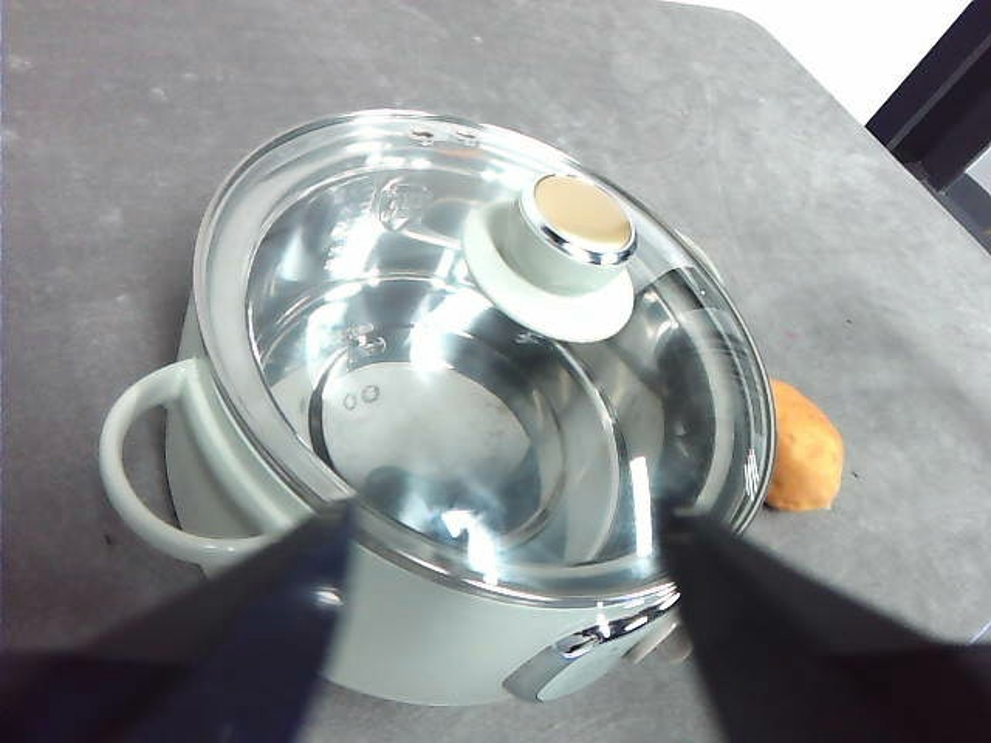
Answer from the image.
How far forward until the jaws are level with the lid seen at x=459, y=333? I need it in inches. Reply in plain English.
In the gripper's forward direction, the gap from the tips to the lid seen at x=459, y=333 measures 10.0 in.
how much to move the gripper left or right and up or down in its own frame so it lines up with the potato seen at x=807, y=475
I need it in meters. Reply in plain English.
The in-plane displacement from the gripper axis to the potato seen at x=807, y=475 amounts to 0.192 m to the right and 0.149 m down.
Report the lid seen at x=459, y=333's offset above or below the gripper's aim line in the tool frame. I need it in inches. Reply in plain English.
For the arm to point straight at the lid seen at x=459, y=333, its up/down shift in the gripper frame is 1.7 in down.
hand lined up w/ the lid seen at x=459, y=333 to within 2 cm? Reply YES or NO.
NO
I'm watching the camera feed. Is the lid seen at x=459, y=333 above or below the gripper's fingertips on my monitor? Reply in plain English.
The lid seen at x=459, y=333 appears above the gripper's fingertips in the picture.
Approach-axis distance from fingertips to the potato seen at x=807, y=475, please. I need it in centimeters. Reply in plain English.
The along-axis distance from the fingertips to the potato seen at x=807, y=475 works out to 28.6 cm.
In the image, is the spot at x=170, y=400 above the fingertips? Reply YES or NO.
YES.
